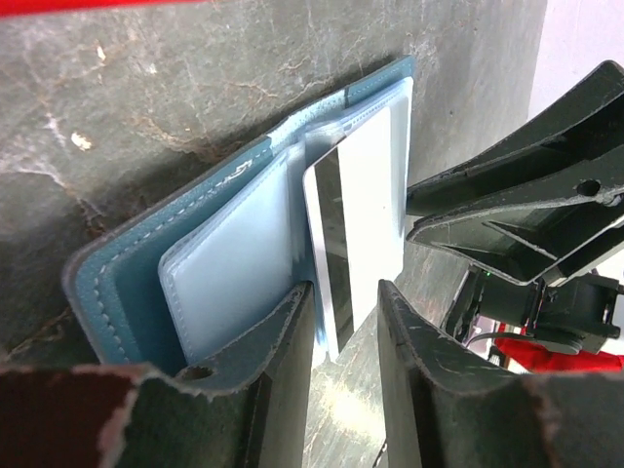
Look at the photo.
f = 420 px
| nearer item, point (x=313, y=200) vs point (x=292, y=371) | point (x=292, y=371) |
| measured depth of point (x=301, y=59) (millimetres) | 123 |
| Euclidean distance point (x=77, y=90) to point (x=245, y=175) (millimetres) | 42 |
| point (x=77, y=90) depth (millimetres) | 75 |
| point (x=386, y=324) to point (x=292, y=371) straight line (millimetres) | 28 |
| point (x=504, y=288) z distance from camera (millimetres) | 459 |
